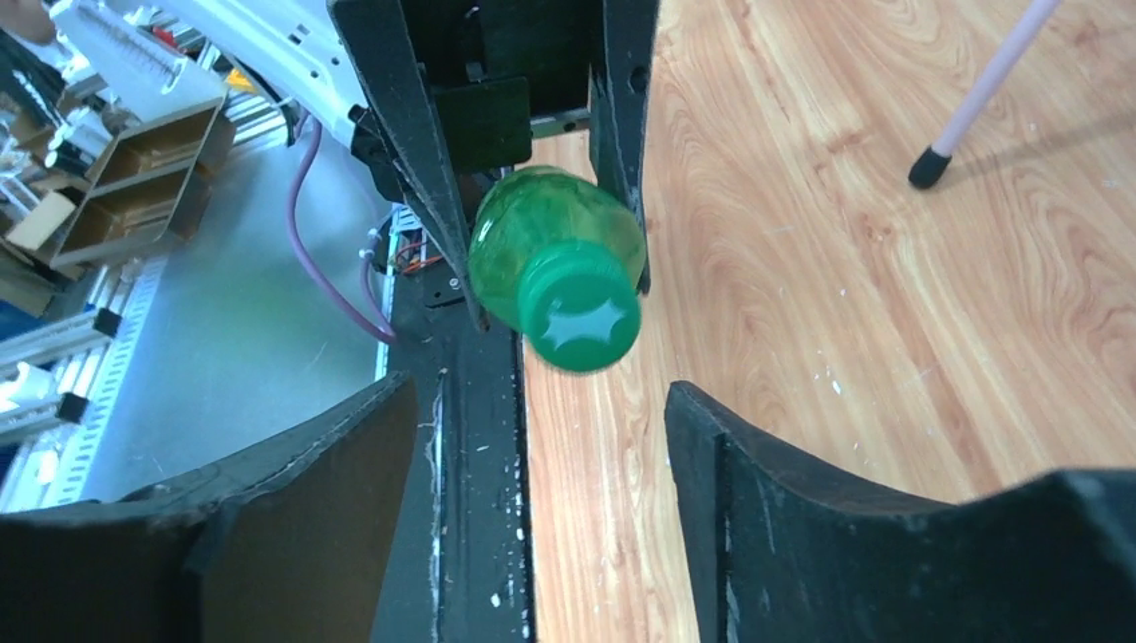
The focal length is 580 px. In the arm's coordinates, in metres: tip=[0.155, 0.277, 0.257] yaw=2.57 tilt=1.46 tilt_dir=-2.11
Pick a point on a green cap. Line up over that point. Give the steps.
Green cap: pixel (578, 298)
Where the gripper would land: (685, 559)
Offset right in the picture ~ 0.017 m (measured in the arm's xy plane; from this camera angle, the point appears left of the landing spot)
Offset up in the picture ~ 0.011 m
Picture right, in the arm's axes = (cos(yaw), sin(yaw)) = (cos(2.57), sin(2.57)) = (-0.841, 0.541)
Picture up, in the arm's axes = (-sin(yaw), cos(yaw)) = (-0.541, -0.841)
Move = offset right * picture right + offset up * picture up = 0.017 * (-0.841, 0.541) + 0.011 * (-0.541, -0.841) = (-0.020, 0.000) m
New position = tip + move = (0.155, 0.277) + (-0.020, 0.000) = (0.135, 0.277) m
Distance to move = sqrt((-0.020)**2 + 0.000**2) = 0.02000 m
Lined up before the move (within 0.02 m)? 0.02000 >= 0.02, so no
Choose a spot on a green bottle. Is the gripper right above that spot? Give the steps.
Green bottle: pixel (557, 248)
Where the gripper would land: (685, 559)
Offset right in the picture ~ 0.012 m (measured in the arm's xy plane; from this camera angle, the point appears left of the landing spot)
Offset up in the picture ~ 0.027 m
Picture right, in the arm's axes = (cos(yaw), sin(yaw)) = (cos(2.57), sin(2.57)) = (-0.841, 0.541)
Picture up, in the arm's axes = (-sin(yaw), cos(yaw)) = (-0.541, -0.841)
Move = offset right * picture right + offset up * picture up = 0.012 * (-0.841, 0.541) + 0.027 * (-0.541, -0.841) = (-0.025, -0.016) m
New position = tip + move = (0.155, 0.277) + (-0.025, -0.016) = (0.130, 0.261) m
Distance to move = sqrt((-0.025)**2 + (-0.016)**2) = 0.030 m
Lined up (within 0.02 m)? 0.030 >= 0.02, so no
